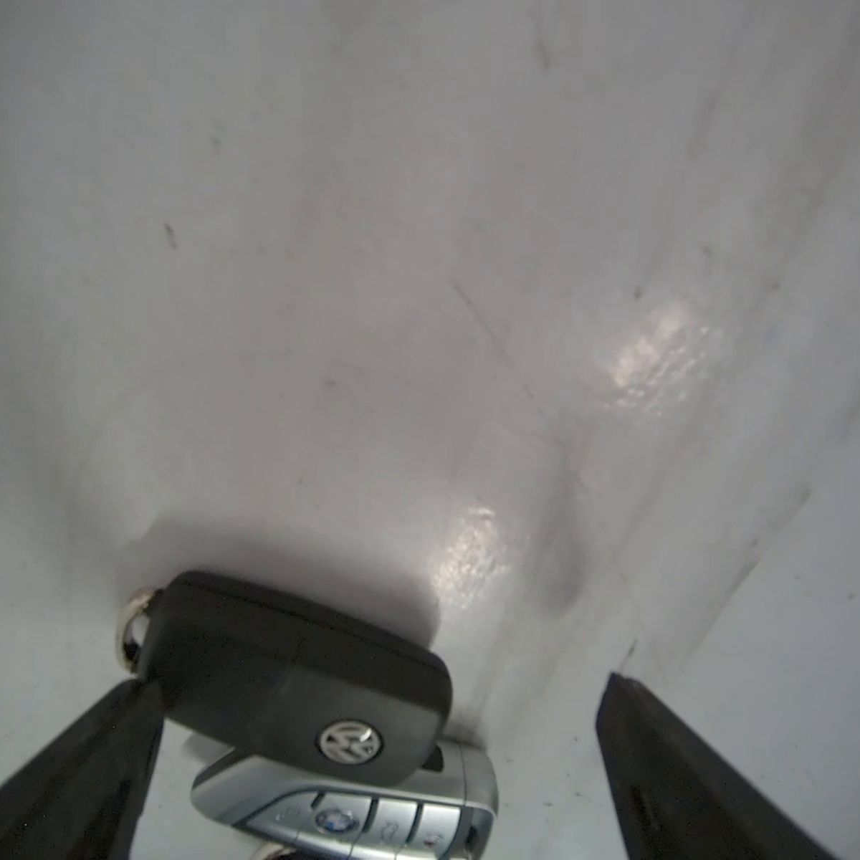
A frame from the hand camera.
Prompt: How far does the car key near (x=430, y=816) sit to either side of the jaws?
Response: 1.0cm right.

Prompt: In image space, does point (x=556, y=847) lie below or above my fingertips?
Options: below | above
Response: below

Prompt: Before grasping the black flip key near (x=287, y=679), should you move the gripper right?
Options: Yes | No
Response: No

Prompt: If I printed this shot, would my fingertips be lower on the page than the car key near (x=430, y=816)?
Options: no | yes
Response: no

